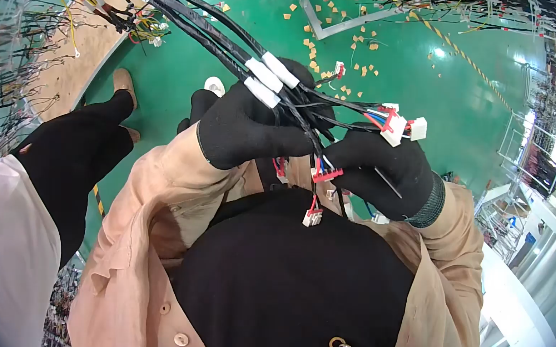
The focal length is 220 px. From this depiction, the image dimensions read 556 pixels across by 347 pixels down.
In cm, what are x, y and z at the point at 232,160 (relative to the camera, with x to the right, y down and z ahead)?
(-3.5, -1.0, 16.6)

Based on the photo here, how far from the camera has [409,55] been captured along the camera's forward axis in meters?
1.273

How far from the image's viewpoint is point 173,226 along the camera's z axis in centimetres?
20.6

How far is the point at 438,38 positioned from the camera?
125.9 cm

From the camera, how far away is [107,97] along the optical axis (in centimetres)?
85.5

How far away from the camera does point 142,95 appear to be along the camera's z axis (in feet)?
3.045

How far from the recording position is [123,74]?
2.800 ft

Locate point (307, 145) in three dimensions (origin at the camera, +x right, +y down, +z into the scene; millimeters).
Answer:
(20, -20, 151)

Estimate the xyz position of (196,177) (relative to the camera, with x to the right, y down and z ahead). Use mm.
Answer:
(-70, 4, 181)

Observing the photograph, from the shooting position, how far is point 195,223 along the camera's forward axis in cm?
22.1

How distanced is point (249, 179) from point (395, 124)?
0.205 metres

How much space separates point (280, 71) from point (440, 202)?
17.7 centimetres

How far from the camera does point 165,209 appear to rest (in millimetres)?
200

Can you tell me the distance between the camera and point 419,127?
5.47 inches
